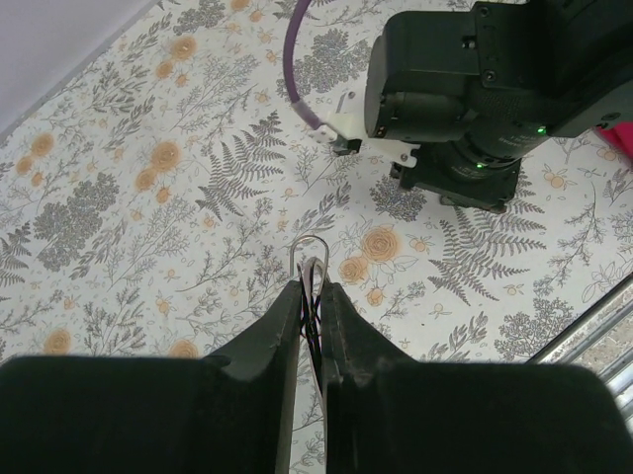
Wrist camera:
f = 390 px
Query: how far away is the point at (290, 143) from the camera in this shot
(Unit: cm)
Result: 47.7 centimeters
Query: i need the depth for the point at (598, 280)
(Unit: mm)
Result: 366 millimeters
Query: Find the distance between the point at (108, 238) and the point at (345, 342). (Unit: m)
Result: 0.509 meters
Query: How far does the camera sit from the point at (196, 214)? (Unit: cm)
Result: 48.4 centimeters
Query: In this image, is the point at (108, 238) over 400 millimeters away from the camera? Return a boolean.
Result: true
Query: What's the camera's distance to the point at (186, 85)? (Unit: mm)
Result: 537 millimeters
